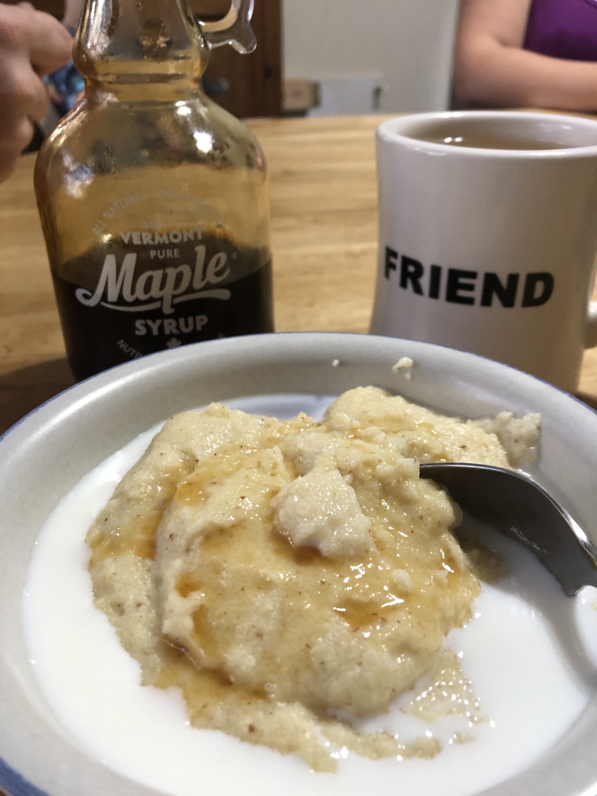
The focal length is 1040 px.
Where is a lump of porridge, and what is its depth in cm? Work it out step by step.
Position in the image: (291, 566)
Edge pixels: (122, 639), (537, 435)
Size in the image = sqrt((537 - 122)**2 + (639 - 435)**2) = 462 px
True size ~ 11.5 cm
Distance from the camera = focal length * true size / size in the image = 1040 * 11.5 / 462 = 25.9 cm
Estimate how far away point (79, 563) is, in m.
0.278
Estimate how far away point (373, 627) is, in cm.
24.7
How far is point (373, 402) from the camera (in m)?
0.320
